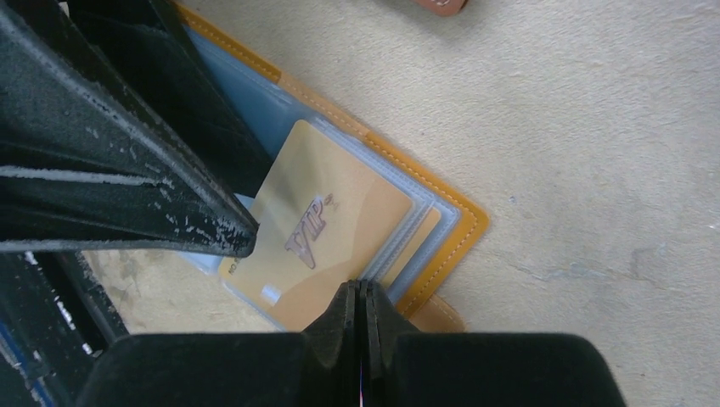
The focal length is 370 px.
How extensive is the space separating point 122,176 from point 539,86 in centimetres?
13.4

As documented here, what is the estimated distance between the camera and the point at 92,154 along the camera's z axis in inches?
3.73

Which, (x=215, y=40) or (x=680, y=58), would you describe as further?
(x=215, y=40)

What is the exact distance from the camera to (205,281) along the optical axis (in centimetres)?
19.0

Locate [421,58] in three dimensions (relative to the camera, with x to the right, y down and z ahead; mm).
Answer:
(20, -55, 135)

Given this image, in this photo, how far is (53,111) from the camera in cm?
8.5

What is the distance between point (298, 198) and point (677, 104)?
0.446 ft

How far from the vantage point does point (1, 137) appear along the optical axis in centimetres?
8.7

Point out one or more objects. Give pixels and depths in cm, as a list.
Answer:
- gold card (331, 230): 15.2 cm

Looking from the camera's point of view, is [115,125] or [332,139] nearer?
[115,125]

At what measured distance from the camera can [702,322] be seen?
0.428 feet

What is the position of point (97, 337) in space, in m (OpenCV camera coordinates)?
(-0.172, 0.083, 0.232)

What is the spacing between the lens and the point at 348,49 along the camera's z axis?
0.141 m

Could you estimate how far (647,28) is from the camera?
11.5cm

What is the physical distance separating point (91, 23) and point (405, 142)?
116 mm

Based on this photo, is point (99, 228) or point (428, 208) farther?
point (428, 208)

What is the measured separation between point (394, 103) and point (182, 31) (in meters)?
0.082

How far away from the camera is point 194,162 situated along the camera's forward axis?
0.107 metres
